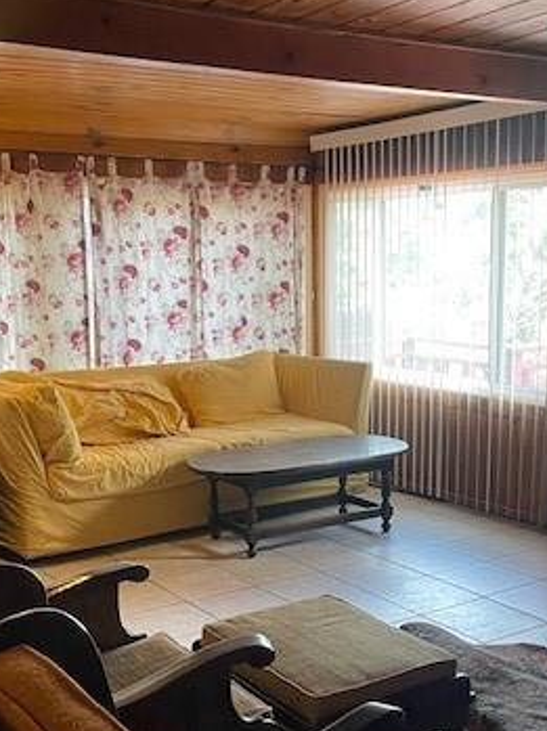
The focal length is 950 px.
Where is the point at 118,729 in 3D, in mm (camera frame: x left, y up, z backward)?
(192, -451, -1149)

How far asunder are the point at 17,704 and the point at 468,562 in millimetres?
3617

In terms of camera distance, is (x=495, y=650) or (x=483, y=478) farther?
(x=483, y=478)

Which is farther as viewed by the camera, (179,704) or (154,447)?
(154,447)

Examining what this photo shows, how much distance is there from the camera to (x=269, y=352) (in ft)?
20.7

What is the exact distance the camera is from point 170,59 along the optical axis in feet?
10.6

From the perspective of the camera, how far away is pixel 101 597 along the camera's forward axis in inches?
104

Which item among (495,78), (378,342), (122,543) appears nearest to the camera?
(495,78)

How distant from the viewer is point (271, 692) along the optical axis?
7.67 feet

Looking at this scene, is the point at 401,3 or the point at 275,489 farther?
the point at 275,489

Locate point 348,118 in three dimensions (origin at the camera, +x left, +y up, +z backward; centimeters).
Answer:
(-48, 158, -620)

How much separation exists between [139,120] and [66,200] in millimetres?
652

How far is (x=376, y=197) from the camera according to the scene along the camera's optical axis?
619 cm

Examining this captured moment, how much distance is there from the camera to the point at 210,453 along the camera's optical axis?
5.11m

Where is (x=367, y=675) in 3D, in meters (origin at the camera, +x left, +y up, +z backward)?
(-0.23, -0.77, -2.33)

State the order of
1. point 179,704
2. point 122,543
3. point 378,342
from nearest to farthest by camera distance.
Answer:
1. point 179,704
2. point 122,543
3. point 378,342

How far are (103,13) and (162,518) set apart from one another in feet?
9.12

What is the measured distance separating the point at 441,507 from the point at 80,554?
7.16 feet

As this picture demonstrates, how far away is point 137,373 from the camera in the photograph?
5733mm

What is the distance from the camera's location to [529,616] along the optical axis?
3.87m

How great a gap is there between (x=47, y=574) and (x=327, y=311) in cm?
298

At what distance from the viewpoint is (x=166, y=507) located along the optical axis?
5.08 metres

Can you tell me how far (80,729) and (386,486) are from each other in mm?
4180
